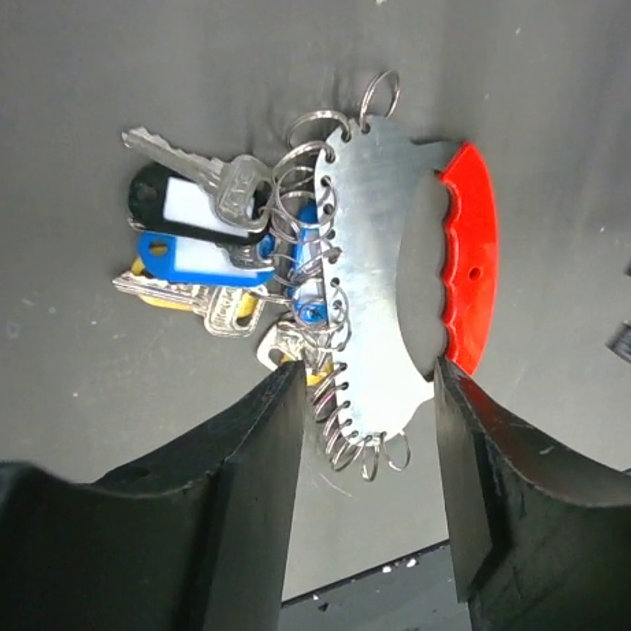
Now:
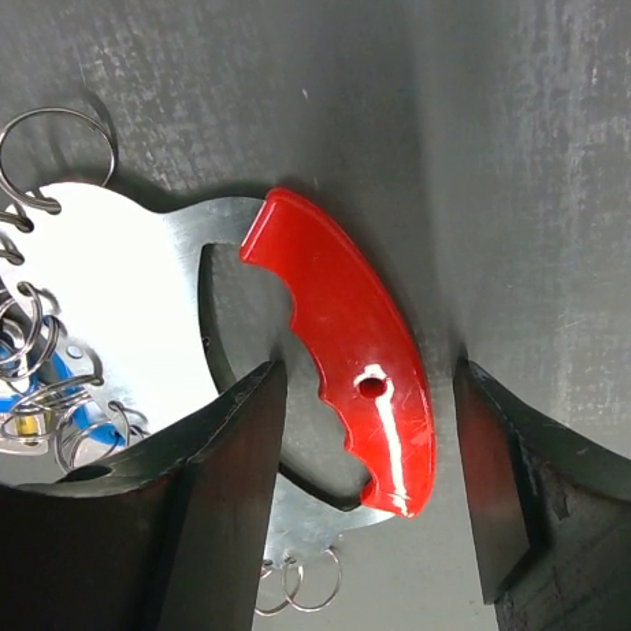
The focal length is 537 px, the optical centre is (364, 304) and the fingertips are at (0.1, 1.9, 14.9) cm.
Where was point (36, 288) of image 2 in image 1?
[331, 181]
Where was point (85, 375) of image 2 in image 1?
[330, 254]
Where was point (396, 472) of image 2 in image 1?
[469, 338]
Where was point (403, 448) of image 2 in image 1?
[479, 318]
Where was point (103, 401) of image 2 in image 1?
[328, 278]
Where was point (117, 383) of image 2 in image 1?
[346, 261]
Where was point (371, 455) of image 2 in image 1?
[460, 325]
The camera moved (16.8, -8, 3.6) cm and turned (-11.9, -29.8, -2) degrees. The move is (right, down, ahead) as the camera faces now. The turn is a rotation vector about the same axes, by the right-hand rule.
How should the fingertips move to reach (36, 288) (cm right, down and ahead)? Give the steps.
Same point in image 1: (331, 181)
Lens distortion: small
Without the rotation = (331, 181) rotated by (11.9, 29.8, 2) degrees = (648, 34)
Disparity in x = 648 − 36 = 612 px
Pixels from centre = 648 − 364 = 284 px
Depth = (focal length × move right − pixels from centre × move ahead) ÷ disparity = (537 × 16.8 − 284 × 3.6) ÷ 612 = (9021.6 − 1022.4) ÷ 612 = 7999.2 ÷ 612 = 13.1 cm
Right of the camera = (x − centre x) × depth ÷ focal length = (36 − 364) × 13.1 ÷ 537 = -8.0 cm
Down from the camera = (y − centre y) × depth ÷ focal length = (288 − 304) × 13.1 ÷ 537 = -0.4 cm
Offset = (right, down, depth) − fingertips = (-8.0, -0.4, 13.1) − (0.1, 1.9, 14.9) = (-8.1, -2.3, -1.8) cm
Between the fingers? no
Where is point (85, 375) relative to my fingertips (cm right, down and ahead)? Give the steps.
Same point in image 1: (330, 254)
Lens distortion: small
Without the rotation = (330, 254) rotated by (11.9, 29.8, 2) degrees = (639, 126)
Disparity in x = 639 − 85 = 554 px
Pixels from centre = 639 − 364 = 275 px
Depth = (focal length × move right − pixels from centre × move ahead) ÷ disparity = (537 × 16.8 − 275 × 3.6) ÷ 554 = (9021.6 − 990) ÷ 554 = 8031.6 ÷ 554 = 14.5 cm
Right of the camera = (x − centre x) × depth ÷ focal length = (85 − 364) × 14.5 ÷ 537 = -7.5 cm
Down from the camera = (y − centre y) × depth ÷ focal length = (375 − 304) × 14.5 ÷ 537 = 1.9 cm
Offset = (right, down, depth) − fingertips = (-7.5, 1.9, 14.5) − (0.1, 1.9, 14.9) = (-7.6, 0.0, -0.4) cm
Between the fingers? no
